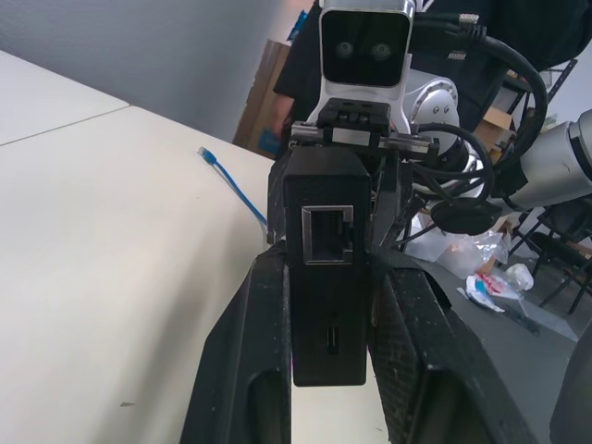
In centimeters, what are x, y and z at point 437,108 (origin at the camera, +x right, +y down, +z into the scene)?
(10.7, -8.7, 27.3)

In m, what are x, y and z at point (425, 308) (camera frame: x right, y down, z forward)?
(0.023, 0.015, 0.065)

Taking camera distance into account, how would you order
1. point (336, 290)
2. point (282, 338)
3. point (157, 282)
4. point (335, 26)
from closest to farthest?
point (282, 338), point (336, 290), point (335, 26), point (157, 282)

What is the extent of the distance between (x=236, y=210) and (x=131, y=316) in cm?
21.2

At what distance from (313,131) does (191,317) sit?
161mm

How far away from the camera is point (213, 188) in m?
0.462

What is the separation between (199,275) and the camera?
0.992 feet

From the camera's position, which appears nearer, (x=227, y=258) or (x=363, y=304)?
(x=363, y=304)

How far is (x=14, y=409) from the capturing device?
0.168 m

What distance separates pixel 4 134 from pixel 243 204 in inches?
10.21

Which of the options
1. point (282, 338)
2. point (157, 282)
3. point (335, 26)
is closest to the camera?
point (282, 338)

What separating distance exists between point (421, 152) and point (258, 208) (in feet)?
0.995

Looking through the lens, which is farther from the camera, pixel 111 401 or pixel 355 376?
pixel 111 401

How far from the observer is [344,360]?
0.094m

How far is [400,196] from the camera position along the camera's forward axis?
0.514 ft

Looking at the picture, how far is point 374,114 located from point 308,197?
0.351 ft

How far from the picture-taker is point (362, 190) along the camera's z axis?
85 millimetres

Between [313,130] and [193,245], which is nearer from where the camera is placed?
[313,130]

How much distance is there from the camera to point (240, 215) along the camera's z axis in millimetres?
429

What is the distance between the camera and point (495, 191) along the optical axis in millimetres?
327

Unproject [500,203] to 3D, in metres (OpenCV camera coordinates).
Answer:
(0.184, -0.018, 0.325)

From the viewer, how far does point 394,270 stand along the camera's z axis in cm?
7.8

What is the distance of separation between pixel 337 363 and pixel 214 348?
42 mm
